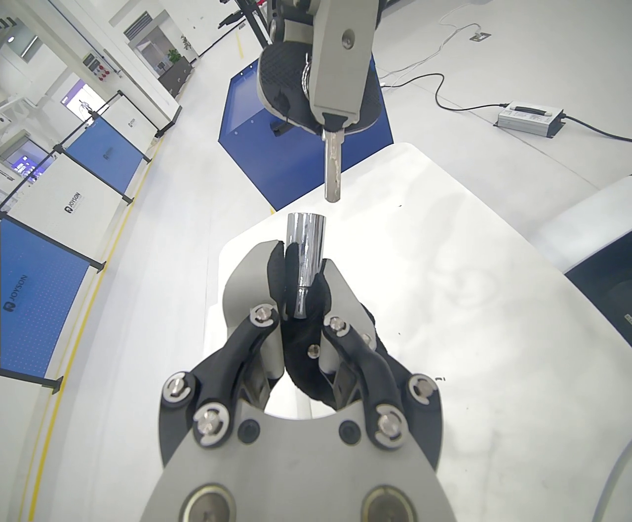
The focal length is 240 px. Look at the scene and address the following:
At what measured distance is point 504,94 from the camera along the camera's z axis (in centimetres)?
127.9

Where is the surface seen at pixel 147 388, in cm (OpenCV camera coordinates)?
(-97.6, 77.7, 143.6)

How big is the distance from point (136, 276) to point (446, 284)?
107.66 inches

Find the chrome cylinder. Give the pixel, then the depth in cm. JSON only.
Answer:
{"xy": [305, 245], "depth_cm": 10.9}

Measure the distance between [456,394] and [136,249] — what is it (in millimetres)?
3222

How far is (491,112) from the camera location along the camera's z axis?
1.265 meters

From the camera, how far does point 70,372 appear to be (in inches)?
79.73

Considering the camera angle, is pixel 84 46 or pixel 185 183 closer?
pixel 185 183

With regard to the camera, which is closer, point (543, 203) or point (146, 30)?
point (543, 203)

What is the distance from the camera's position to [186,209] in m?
2.546

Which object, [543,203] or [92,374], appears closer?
[543,203]

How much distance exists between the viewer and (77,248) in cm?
276.8

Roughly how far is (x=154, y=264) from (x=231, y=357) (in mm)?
2595

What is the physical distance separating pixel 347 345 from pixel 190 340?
162.6 cm

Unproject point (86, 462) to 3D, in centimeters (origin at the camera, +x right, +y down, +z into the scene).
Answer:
(-141.0, 128.6, 137.1)

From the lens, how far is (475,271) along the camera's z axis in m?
0.348

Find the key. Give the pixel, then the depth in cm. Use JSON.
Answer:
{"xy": [332, 162], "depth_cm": 10.8}

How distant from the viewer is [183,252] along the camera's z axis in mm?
2086

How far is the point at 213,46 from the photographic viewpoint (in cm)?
555.7
